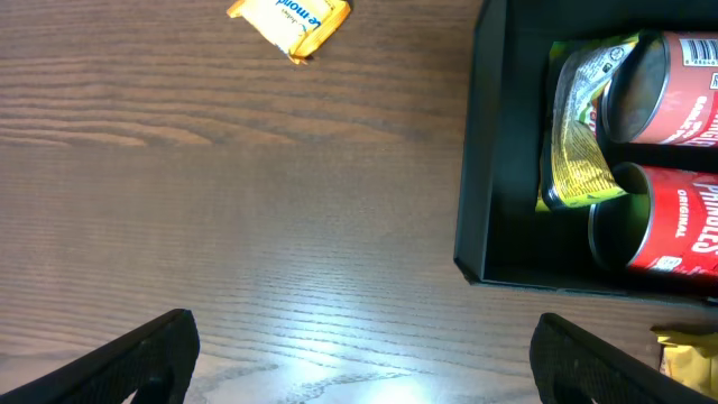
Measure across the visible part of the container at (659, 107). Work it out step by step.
True size ≈ 6.3 cm
Edges: (659, 33), (659, 143)
Apparent size = 143 - 33 = 110 px
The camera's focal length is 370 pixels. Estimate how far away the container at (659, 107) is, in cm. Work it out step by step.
Distance = focal length · true size / apparent size = 370 · 6.3 / 110 = 21.2 cm
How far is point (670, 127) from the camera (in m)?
0.207
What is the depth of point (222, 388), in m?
0.302
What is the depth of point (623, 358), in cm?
6.8
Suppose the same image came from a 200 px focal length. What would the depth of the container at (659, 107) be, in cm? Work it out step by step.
Distance = focal length · true size / apparent size = 200 · 6.3 / 110 = 11.5 cm
